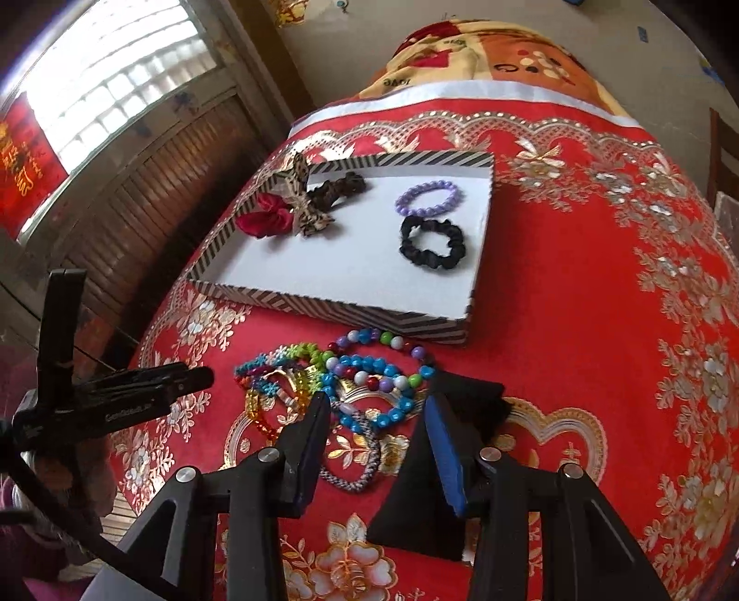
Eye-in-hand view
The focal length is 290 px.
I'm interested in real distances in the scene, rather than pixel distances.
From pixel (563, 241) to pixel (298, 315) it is 25.9 cm.
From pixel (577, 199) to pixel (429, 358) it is 25.3 cm.
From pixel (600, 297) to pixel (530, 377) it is 9.7 cm.
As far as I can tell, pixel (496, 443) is 15.3 cm from the camera.
